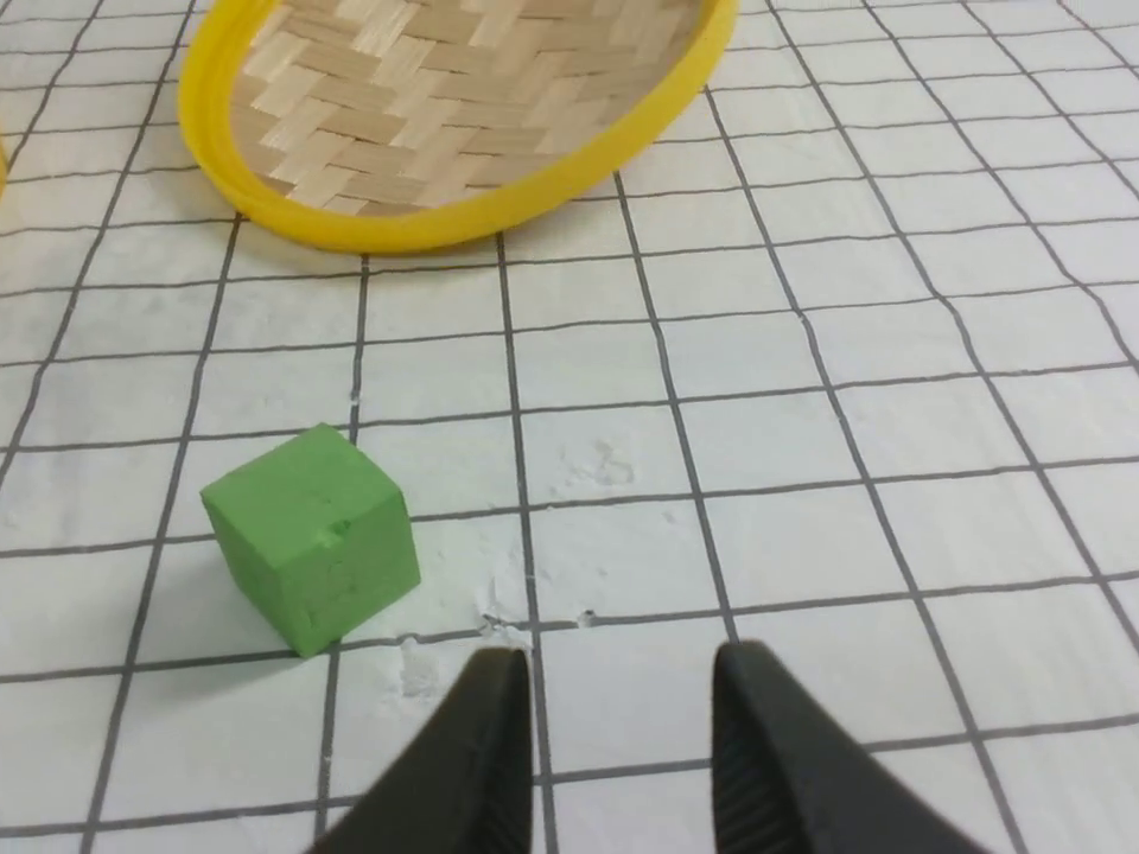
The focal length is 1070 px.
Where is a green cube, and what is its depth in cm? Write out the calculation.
Position in the image: (307, 508)
Opposite edges: (265, 454), (369, 616)
Size in the image = sqrt((369 - 265)^2 + (616 - 454)^2) = 193 px
Actual size ≈ 4.6 cm
Distance = focal length * actual size / size in the image = 1070 * 4.6 / 193 = 25.5 cm
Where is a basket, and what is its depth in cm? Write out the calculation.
Position in the image: (402, 122)
Opposite edges: (183, 126), (665, 126)
Size in the image = 665 - 183 = 482 px
Actual size ≈ 17.8 cm
Distance = focal length * actual size / size in the image = 1070 * 17.8 / 482 = 39.5 cm
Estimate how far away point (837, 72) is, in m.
0.48
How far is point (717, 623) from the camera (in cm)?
26.4
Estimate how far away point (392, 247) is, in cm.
37.3
